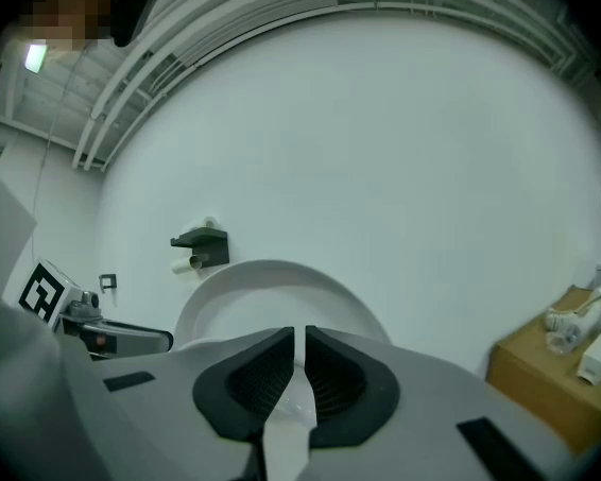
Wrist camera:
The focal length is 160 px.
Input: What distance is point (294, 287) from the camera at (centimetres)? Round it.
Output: 21 cm.
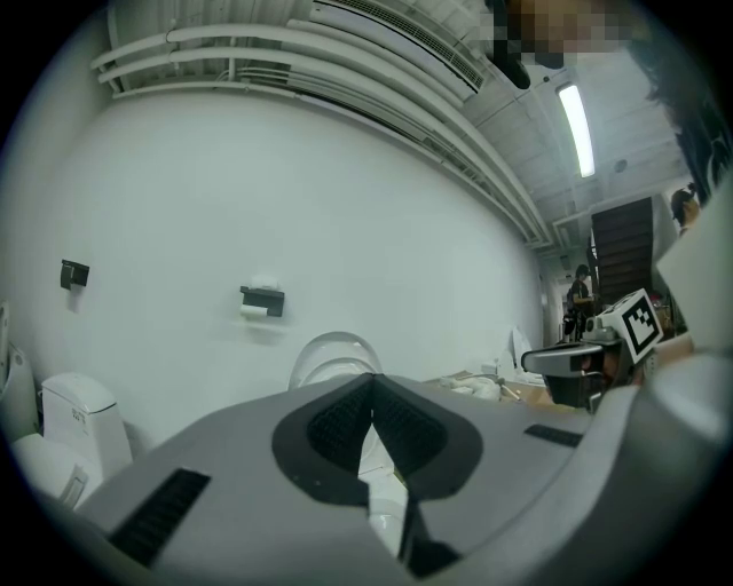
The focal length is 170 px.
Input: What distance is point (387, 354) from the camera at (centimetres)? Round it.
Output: 91 cm.
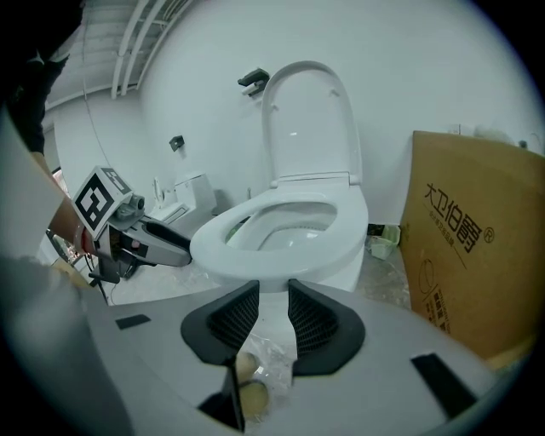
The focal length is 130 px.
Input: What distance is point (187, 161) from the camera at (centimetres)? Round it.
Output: 127 cm.
